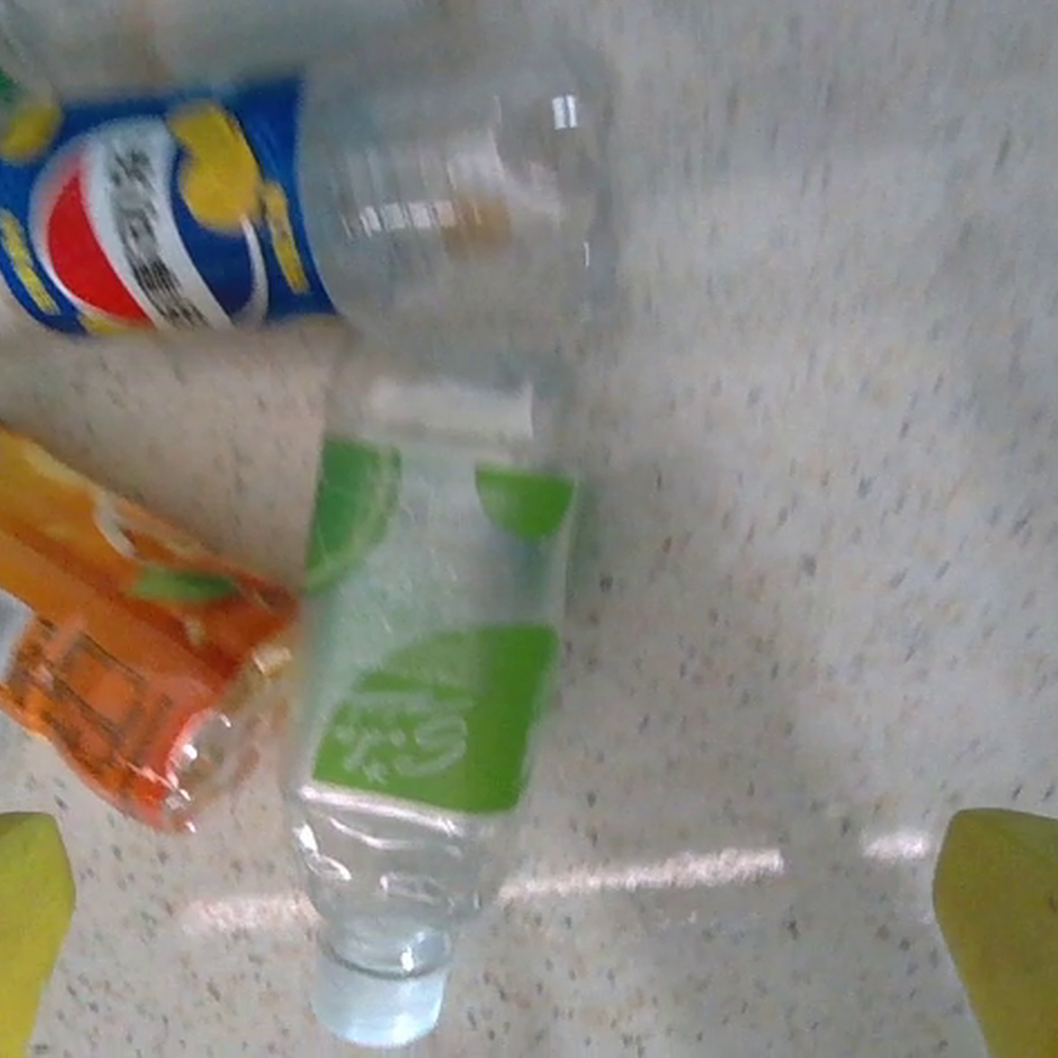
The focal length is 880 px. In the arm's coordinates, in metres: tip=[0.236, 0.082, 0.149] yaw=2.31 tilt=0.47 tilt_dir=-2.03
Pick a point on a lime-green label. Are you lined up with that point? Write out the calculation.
Lime-green label: at (428, 678)
Spot straight below the gripper: (593, 652)
Error right in the picture ≈ -0.028 m
Error up in the picture ≈ 0.003 m
Picture right, in the arm's axes = (cos(yaw), sin(yaw)) = (cos(2.31), sin(2.31)) = (-0.674, 0.739)
Picture up, in the arm's axes = (-sin(yaw), cos(yaw)) = (-0.739, -0.674)
Move = error right * picture right + error up * picture up = -0.028 * (-0.674, 0.739) + 0.003 * (-0.739, -0.674) = (0.017, -0.023) m
Target = tip + move = (0.236, 0.082) + (0.017, -0.023) = (0.253, 0.059) m
Distance to move = sqrt(0.017^2 + (-0.023)^2) = 0.029 m
Lined up (within 0.02 m)? 0.029 >= 0.02, so no
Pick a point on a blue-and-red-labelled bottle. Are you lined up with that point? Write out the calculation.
Blue-and-red-labelled bottle: at (215, 197)
Spot straight below the gripper: (593, 652)
Error right in the picture ≈ -0.071 m
Error up in the picture ≈ 0.101 m
Picture right, in the arm's axes = (cos(yaw), sin(yaw)) = (cos(2.31), sin(2.31)) = (-0.674, 0.739)
Picture up, in the arm's axes = (-sin(yaw), cos(yaw)) = (-0.739, -0.674)
Move = error right * picture right + error up * picture up = -0.071 * (-0.674, 0.739) + 0.101 * (-0.739, -0.674) = (-0.027, -0.121) m
Target = tip + move = (0.236, 0.082) + (-0.027, -0.121) = (0.209, -0.039) m
Distance to move = sqrt((-0.027)^2 + (-0.121)^2) = 0.124 m
Lined up (within 0.02 m)? 0.124 >= 0.02, so no
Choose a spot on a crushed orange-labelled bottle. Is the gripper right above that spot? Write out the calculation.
Crushed orange-labelled bottle: at (14, 589)
Spot straight below the gripper: (593, 652)
Error right in the picture ≈ -0.121 m
Error up in the picture ≈ 0.021 m
Picture right, in the arm's axes = (cos(yaw), sin(yaw)) = (cos(2.31), sin(2.31)) = (-0.674, 0.739)
Picture up, in the arm's axes = (-sin(yaw), cos(yaw)) = (-0.739, -0.674)
Move = error right * picture right + error up * picture up = -0.121 * (-0.674, 0.739) + 0.021 * (-0.739, -0.674) = (0.066, -0.104) m
Target = tip + move = (0.236, 0.082) + (0.066, -0.104) = (0.302, -0.022) m
Distance to move = sqrt(0.066^2 + (-0.104)^2) = 0.123 m
Lined up (within 0.02 m)? 0.123 >= 0.02, so no
